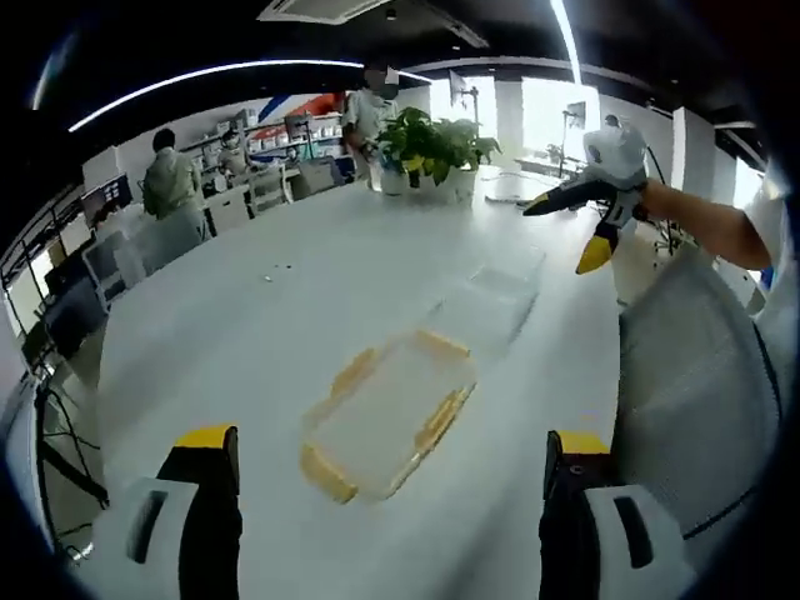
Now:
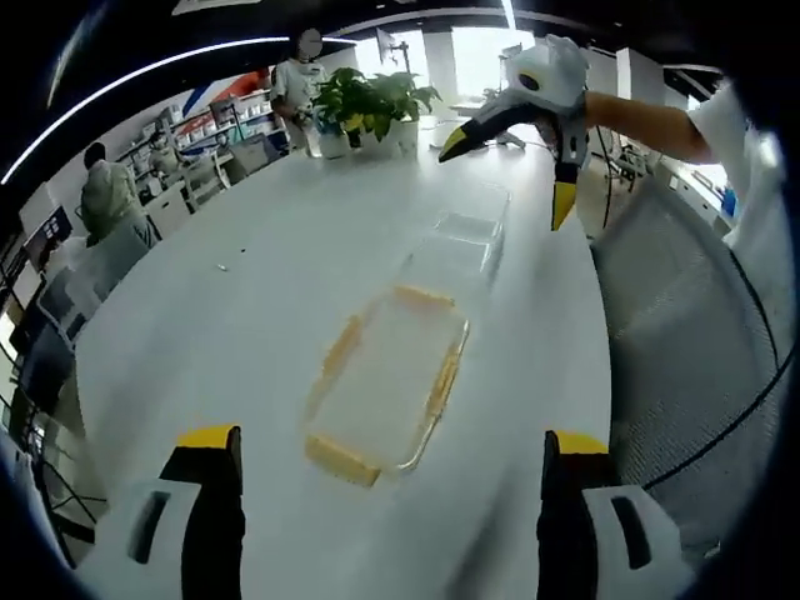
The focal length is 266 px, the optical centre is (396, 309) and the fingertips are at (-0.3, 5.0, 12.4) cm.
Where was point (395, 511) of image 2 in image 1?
[369, 532]
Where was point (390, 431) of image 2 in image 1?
[378, 458]
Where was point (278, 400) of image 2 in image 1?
[285, 409]
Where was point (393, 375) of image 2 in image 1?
[393, 408]
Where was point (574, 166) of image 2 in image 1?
[614, 227]
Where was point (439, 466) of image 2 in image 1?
[414, 500]
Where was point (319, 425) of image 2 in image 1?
[316, 438]
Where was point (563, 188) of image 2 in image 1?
[596, 241]
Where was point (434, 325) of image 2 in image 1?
[444, 371]
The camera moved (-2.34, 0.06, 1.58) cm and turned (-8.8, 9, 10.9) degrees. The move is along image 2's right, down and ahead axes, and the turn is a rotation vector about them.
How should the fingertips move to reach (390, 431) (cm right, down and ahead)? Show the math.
Same point in image 1: (378, 458)
Lens distortion: significant, but it mostly cancels in the depth
Without the rotation = (378, 458) rotated by (8.8, -9, -10.9) degrees = (362, 415)
Shift in x = 362 - 390 = -28 px
Pixels from centre = 362 - 396 = -34 px
Depth = (focal length · move right - pixels from centre · move ahead) / shift = (266 · (-2.34) - (-34) · 1.58) / (-28) = (-622.44 - (-53.72)) / (-28) = -568.72 / (-28) = 20.3 cm
Right of the camera ≈ -0.5 cm
Down from the camera ≈ 10.1 cm
From the fingertips = (right, down, depth) - fingertips = (-0.5, 10.1, 20.3) - (-0.3, 5.0, 12.4) = (-0.2, 5.1, 7.9) cm
If I closed now, would that point be between the fingertips? no
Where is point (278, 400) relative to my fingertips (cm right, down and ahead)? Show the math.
Same point in image 1: (285, 409)
Lens distortion: too large to triangulate
Depth ≈ 23.3 cm
Right of the camera ≈ -11.8 cm
Down from the camera ≈ 9.1 cm
From the fingertips = (right, down, depth) - fingertips = (-11.8, 9.1, 23.3) - (-0.3, 5.0, 12.4) = (-11.5, 4.1, 10.9) cm
If I closed now, would that point be between the fingertips? no
